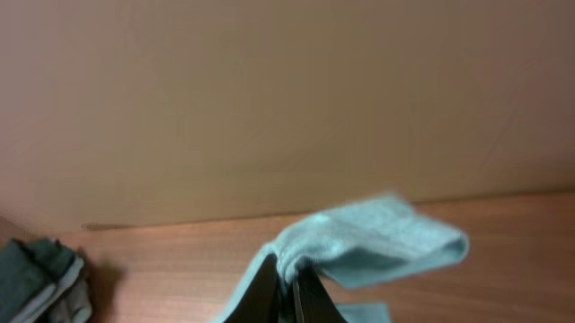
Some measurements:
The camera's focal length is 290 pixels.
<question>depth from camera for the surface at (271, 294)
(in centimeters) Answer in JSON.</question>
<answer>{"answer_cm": 6.5}</answer>
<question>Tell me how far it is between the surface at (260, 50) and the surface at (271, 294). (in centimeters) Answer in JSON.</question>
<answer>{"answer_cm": 22.2}</answer>
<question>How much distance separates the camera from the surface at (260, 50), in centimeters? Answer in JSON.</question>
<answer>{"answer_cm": 24.9}</answer>
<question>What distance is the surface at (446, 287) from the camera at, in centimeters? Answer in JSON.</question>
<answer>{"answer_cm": 29.4}</answer>
